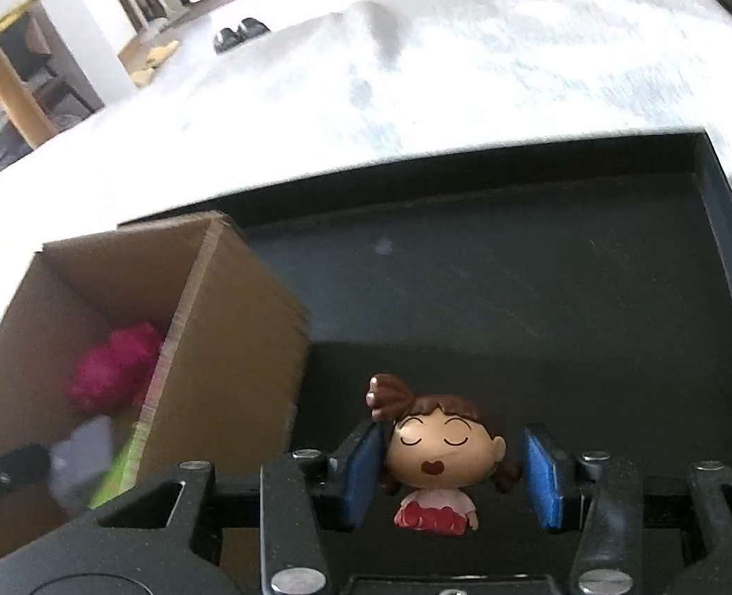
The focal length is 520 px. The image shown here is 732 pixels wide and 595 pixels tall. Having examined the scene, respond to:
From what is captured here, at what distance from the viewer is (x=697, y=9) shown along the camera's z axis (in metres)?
0.358

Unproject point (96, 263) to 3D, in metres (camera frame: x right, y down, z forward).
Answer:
(-0.151, -0.019, 0.261)

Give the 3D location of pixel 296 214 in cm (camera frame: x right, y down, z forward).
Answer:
(-4.7, -5.4, 34.1)

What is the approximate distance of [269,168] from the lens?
0.430m

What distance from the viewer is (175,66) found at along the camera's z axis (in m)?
2.190

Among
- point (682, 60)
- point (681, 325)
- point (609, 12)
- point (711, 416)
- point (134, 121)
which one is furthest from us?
point (134, 121)

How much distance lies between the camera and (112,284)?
274mm

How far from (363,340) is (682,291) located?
0.166 metres

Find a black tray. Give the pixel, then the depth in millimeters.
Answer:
(579, 294), 242 millimeters

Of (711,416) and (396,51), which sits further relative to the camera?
(396,51)

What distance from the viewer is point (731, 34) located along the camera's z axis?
1.038ft

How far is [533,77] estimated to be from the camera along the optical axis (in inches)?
14.74

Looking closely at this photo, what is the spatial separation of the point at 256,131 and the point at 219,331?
33.1cm

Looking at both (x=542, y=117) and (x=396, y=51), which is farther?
(x=396, y=51)

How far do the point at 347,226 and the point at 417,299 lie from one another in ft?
0.254

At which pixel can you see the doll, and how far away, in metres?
(440, 454), 0.121 metres

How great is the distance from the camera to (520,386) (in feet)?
0.744

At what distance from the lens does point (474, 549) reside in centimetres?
19.3

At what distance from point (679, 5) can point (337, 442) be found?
0.477 meters
